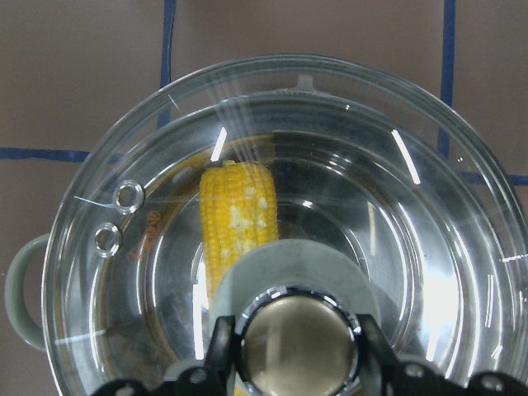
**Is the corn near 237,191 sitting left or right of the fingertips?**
Left

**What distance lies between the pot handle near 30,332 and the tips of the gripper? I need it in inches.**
6.0 in

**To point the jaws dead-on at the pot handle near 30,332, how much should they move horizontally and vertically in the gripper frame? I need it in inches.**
5.6 in to the left, then 0.9 in down

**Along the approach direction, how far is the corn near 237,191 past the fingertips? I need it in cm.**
7.5 cm

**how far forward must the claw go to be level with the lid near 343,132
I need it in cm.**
5.9 cm

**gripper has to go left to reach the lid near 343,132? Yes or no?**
No

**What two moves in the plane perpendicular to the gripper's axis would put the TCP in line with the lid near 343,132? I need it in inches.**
1.2 in to the right, then 3.4 in up

